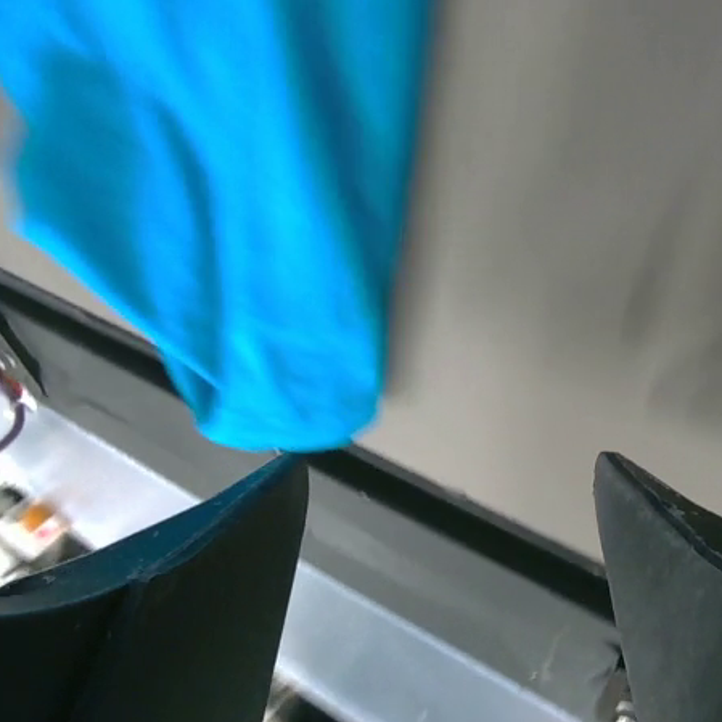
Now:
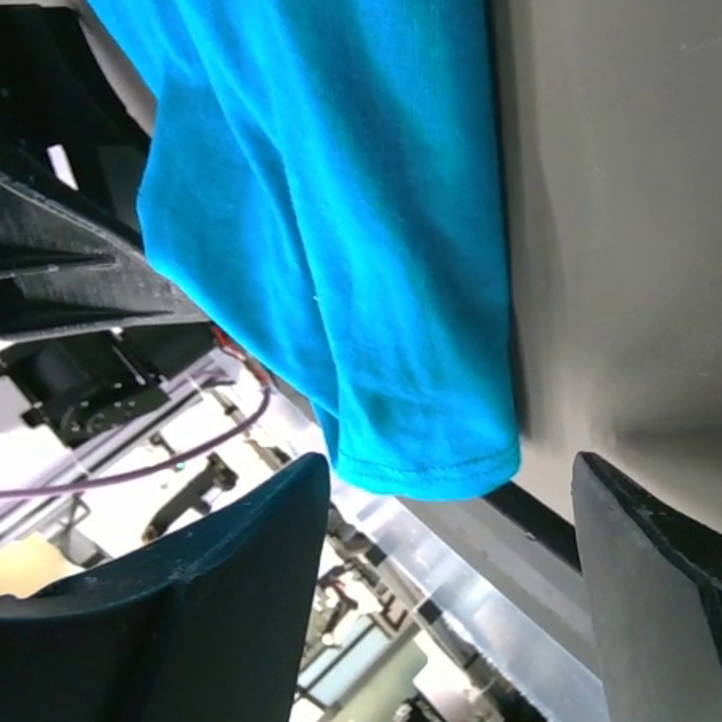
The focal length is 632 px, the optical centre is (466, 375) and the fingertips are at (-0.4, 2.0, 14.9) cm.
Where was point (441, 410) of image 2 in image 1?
[340, 355]
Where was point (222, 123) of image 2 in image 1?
[117, 100]
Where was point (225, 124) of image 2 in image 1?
[122, 102]
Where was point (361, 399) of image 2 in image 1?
[258, 351]
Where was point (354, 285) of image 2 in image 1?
[277, 248]
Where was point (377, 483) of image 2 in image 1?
[255, 435]
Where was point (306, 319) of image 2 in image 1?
[196, 286]
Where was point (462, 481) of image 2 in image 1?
[340, 430]
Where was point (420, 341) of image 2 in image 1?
[335, 295]
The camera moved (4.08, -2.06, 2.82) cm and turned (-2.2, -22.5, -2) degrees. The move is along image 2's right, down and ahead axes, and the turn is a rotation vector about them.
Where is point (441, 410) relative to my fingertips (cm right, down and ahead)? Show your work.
Same point in image 1: (340, 355)
Lens distortion: small
Corrected for the turn = (340, 355) rotated by (2.2, 22.5, 2) degrees = (593, 330)
Parallax in x = 593 − 441 = 152 px
Pixels from centre = 593 − 466 = 127 px
Depth = (focal length × move right − pixels from centre × move ahead) / parallax = (632 × 4.08 − 127 × 2.82) / 152 = (2578.56 − 358.14) / 152 = 2220.42 / 152 = 14.6 cm
Right of the camera = (x − centre x) × depth / focal length = (441 − 466) × 14.6 / 632 = -0.6 cm
Down from the camera = (y − centre y) × depth / focal length = (410 − 375) × 14.6 / 632 = 0.8 cm
From the fingertips = (right, down, depth) − fingertips = (-0.6, 0.8, 14.6) − (-0.4, 2.0, 14.9) = (-0.2, -1.2, -0.3) cm
Is that point where the fingertips would close? maybe
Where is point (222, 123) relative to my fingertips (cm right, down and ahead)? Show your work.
Same point in image 1: (117, 100)
Lens distortion: small
Corrected for the turn = (117, 100) rotated by (2.2, 22.5, 2) degrees = (401, 98)
Parallax in x = 401 − 222 = 179 px
Pixels from centre = 401 − 466 = -65 px
Depth = (focal length × move right − pixels from centre × move ahead) / parallax = (632 × 4.08 − (-65) × 2.82) / 179 = (2578.56 − (-183.3)) / 179 = 2761.86 / 179 = 15.4 cm
Right of the camera = (x − centre x) × depth / focal length = (222 − 466) × 15.4 / 632 = -5.9 cm
Down from the camera = (y − centre y) × depth / focal length = (123 − 375) × 15.4 / 632 = -6.1 cm
From the fingertips = (right, down, depth) − fingertips = (-5.9, -6.1, 15.4) − (-0.4, 2.0, 14.9) = (-5.5, -8.1, 0.5) cm
Is that point where the fingertips would close? no
